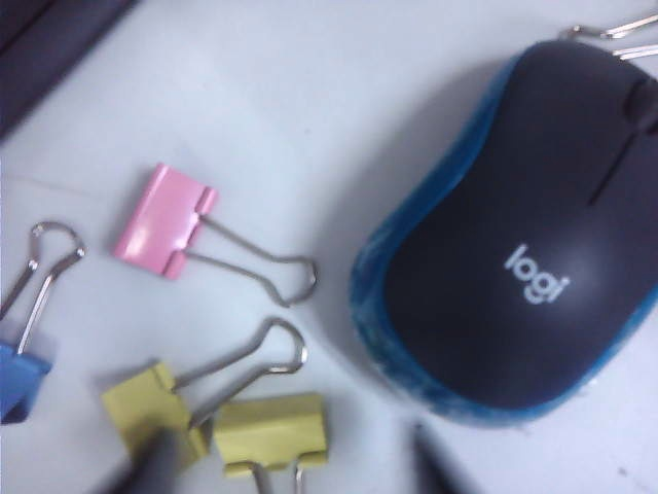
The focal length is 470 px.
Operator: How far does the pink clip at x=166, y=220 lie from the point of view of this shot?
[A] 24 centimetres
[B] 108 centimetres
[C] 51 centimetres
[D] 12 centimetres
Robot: D
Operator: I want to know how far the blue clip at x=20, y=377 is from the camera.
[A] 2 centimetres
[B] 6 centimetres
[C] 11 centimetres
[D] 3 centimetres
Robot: C
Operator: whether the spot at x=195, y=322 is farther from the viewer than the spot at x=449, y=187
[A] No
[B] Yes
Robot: B
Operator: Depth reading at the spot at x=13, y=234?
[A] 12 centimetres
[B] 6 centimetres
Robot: A
